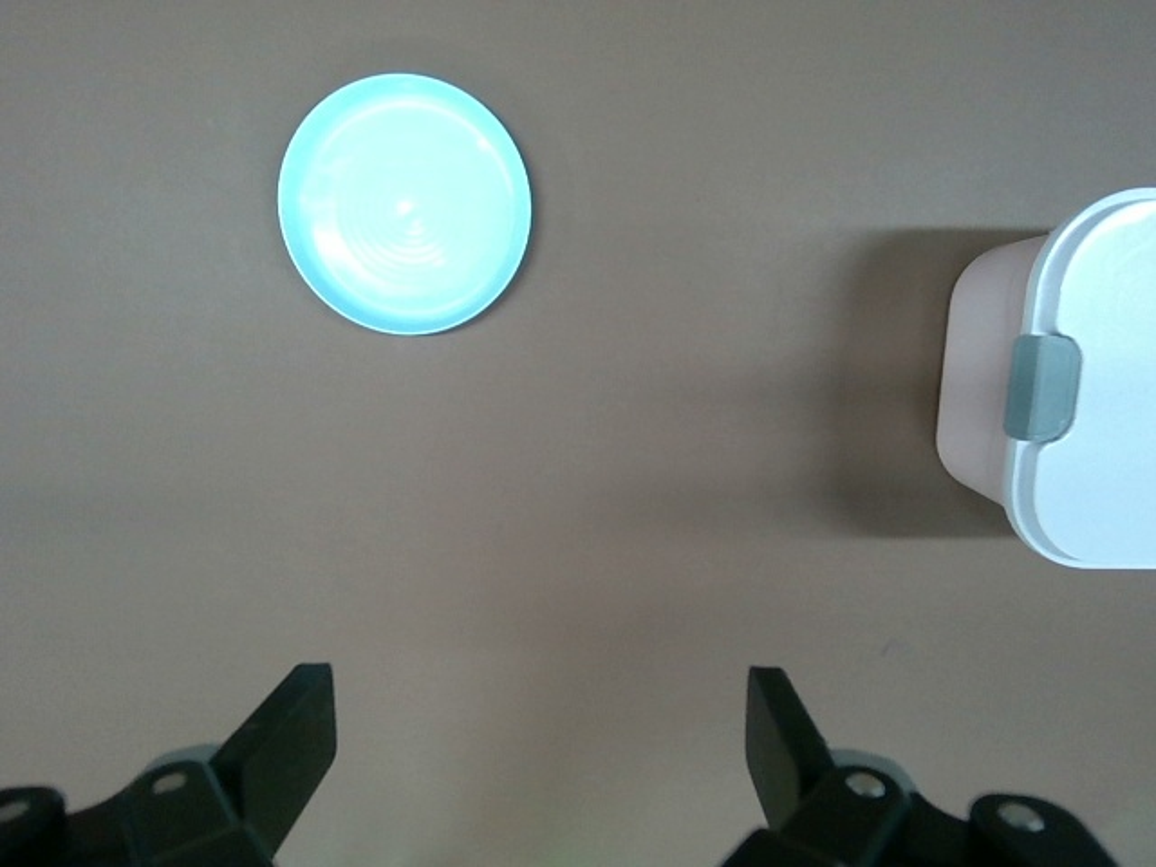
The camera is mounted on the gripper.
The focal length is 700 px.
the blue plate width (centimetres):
18.4
